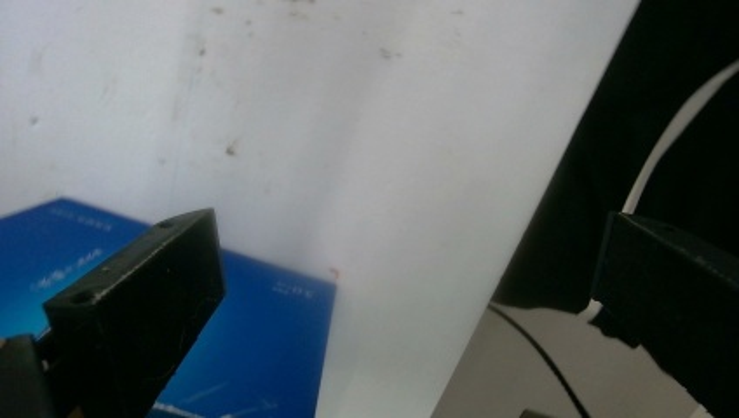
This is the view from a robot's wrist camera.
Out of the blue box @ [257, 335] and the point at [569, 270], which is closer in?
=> blue box @ [257, 335]
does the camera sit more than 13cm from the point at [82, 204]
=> yes
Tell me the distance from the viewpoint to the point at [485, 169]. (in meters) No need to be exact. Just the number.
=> 0.31
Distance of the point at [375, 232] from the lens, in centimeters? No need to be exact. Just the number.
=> 33
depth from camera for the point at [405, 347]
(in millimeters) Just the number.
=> 368
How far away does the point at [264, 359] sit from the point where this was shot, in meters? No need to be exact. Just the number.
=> 0.23
